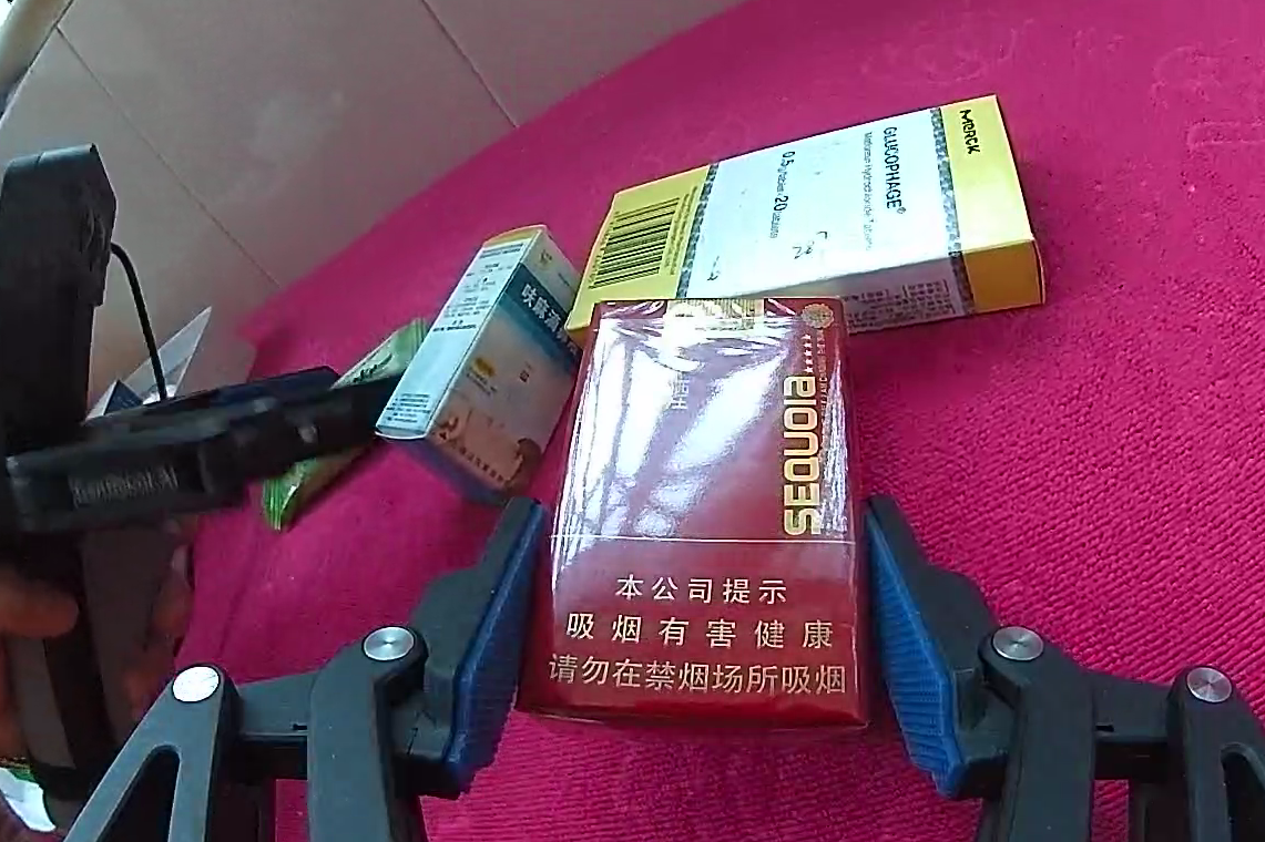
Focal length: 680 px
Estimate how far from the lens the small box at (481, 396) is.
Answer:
It's roughly 16.0 cm from the lens.
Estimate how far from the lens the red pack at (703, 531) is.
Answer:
It's roughly 10.5 cm from the lens.
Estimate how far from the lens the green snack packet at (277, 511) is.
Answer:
It's roughly 21.6 cm from the lens.
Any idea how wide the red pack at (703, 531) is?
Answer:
Around 4.9 cm across.
